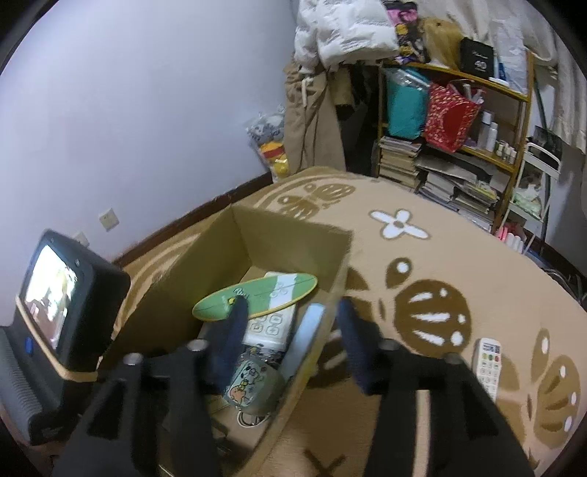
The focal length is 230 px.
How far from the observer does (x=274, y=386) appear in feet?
0.535

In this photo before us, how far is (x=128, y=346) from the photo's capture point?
0.148 m

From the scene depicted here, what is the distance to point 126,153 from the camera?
0.754 metres

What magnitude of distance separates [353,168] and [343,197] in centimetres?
81.1

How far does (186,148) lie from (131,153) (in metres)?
0.274

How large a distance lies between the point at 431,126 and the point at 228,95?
3.064 feet

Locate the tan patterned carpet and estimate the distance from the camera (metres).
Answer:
(422, 257), 0.298 metres

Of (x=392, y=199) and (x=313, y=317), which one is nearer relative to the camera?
(x=313, y=317)

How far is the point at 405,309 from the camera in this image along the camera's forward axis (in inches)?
9.63

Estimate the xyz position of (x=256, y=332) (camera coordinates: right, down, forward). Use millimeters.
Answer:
(-35, 86, 209)

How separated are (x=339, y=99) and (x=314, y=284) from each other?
38.19 inches

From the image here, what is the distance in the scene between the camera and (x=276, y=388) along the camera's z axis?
164mm

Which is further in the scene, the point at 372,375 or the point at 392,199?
the point at 392,199

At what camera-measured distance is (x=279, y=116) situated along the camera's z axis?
3.512 feet

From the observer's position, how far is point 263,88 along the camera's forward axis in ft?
3.302

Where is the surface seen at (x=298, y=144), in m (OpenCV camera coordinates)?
(0.029, -0.488, 1.037)

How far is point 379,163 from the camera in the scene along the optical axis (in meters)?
1.005

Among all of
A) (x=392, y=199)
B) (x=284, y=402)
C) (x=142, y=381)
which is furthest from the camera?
(x=392, y=199)
